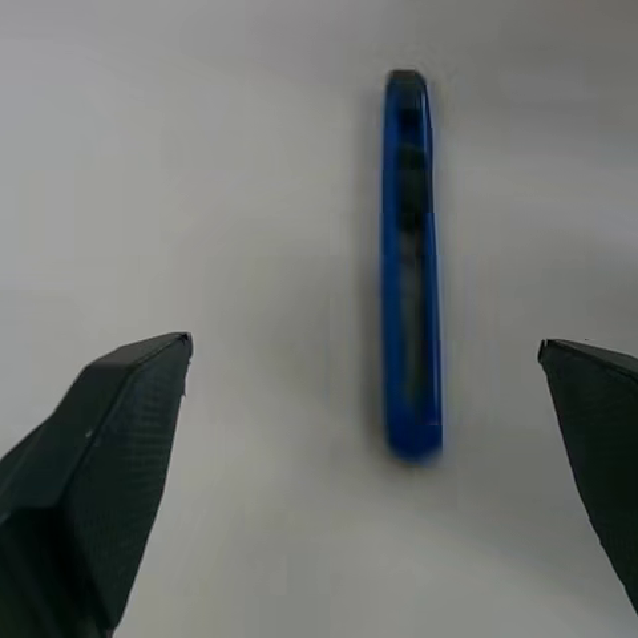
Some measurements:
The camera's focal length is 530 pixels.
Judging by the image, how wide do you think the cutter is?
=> 17 mm
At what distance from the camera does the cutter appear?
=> 158 mm
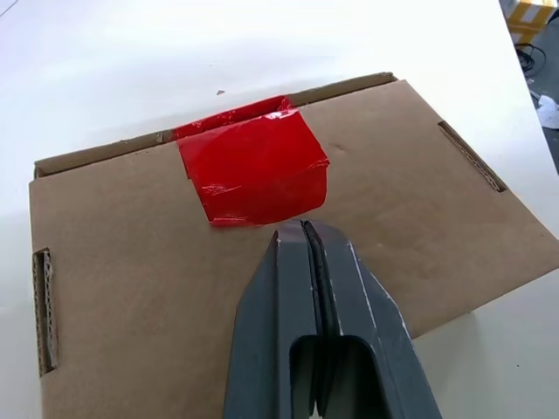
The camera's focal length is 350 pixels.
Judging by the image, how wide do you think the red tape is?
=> 45 mm
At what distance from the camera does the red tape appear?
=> 112 mm
